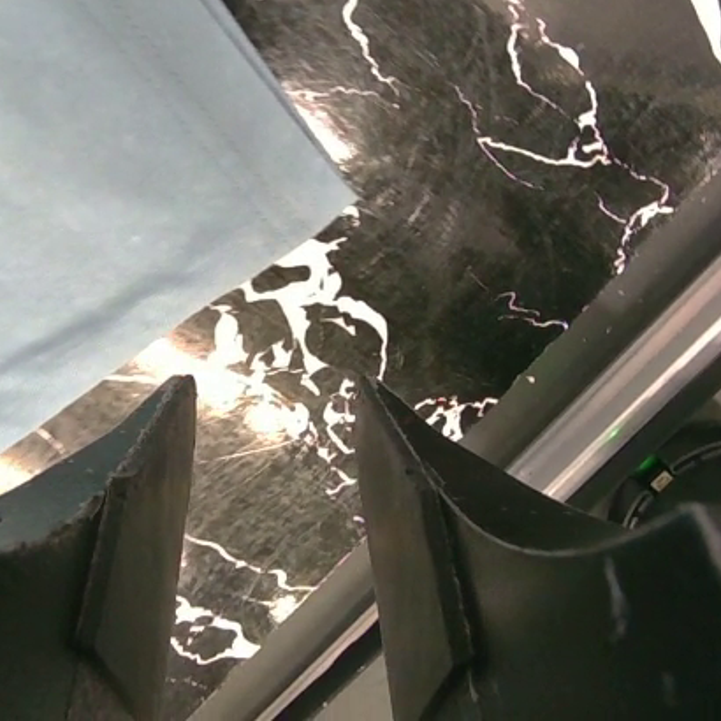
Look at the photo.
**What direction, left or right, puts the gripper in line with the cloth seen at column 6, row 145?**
left

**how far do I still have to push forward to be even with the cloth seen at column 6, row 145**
approximately 0.062 m

